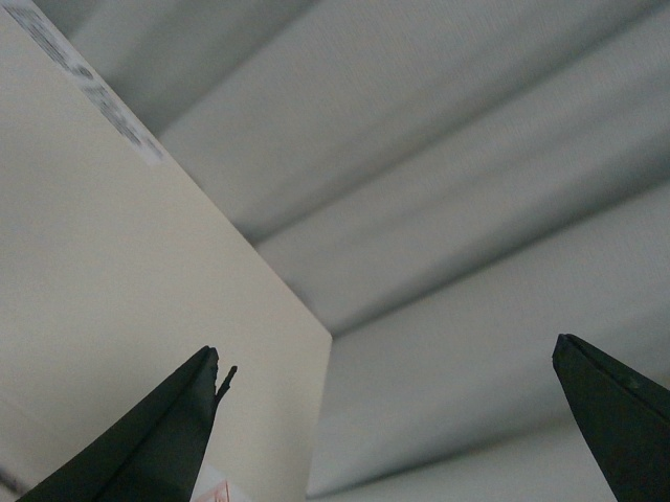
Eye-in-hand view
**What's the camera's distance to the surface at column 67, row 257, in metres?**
About 0.175 m

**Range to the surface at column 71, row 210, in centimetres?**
About 18.9 cm

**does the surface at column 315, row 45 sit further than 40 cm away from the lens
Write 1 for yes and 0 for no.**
0

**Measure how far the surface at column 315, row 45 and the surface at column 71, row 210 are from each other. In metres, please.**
About 0.153 m

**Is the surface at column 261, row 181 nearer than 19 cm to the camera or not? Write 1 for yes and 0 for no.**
0

